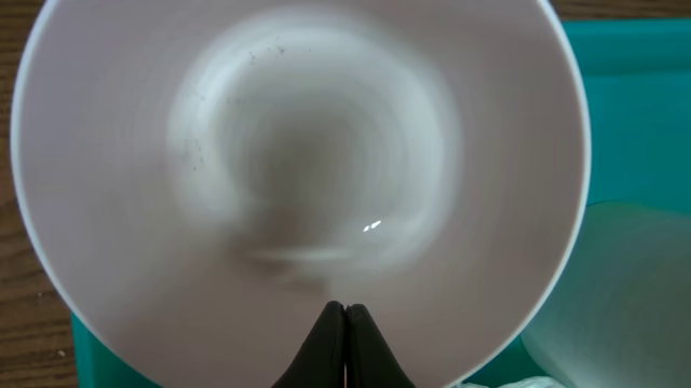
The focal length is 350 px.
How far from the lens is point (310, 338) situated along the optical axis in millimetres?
71

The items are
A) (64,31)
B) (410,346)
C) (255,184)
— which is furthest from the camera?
(255,184)

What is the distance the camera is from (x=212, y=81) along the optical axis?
11.8 centimetres

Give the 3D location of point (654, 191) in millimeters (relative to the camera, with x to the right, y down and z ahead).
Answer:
(118, -1, 133)

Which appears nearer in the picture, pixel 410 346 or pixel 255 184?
pixel 410 346

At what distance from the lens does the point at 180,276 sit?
111 millimetres

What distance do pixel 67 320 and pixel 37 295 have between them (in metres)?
0.015

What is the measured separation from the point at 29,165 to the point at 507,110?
0.128 meters

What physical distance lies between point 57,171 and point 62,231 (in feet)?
0.049

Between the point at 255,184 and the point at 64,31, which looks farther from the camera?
the point at 255,184

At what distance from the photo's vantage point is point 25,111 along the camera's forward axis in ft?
0.263

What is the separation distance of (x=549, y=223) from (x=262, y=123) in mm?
97

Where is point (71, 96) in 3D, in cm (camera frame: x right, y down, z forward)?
(-6.9, -2.5, 8.8)

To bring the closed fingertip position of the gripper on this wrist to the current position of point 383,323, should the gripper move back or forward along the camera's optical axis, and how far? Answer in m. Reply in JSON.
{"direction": "forward", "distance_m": 0.020}

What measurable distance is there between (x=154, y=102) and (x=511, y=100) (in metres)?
0.109

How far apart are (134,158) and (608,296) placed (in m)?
0.141

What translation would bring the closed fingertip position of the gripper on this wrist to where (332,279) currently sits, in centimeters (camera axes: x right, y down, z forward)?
(-0.5, -0.2, 3.6)

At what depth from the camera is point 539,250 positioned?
0.326 feet

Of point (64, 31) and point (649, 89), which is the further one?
point (649, 89)

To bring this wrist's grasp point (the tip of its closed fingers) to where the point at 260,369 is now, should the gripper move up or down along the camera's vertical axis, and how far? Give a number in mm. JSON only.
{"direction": "down", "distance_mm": 18}

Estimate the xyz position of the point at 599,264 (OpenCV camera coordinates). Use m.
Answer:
(0.073, 0.020, 0.100)

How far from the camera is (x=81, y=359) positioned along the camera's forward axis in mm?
116

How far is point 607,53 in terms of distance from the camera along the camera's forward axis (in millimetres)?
119

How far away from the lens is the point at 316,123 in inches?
4.98

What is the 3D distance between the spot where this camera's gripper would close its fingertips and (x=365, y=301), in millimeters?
31

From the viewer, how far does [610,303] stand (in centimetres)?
9.1

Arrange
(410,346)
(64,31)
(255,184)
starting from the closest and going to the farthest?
(64,31) < (410,346) < (255,184)
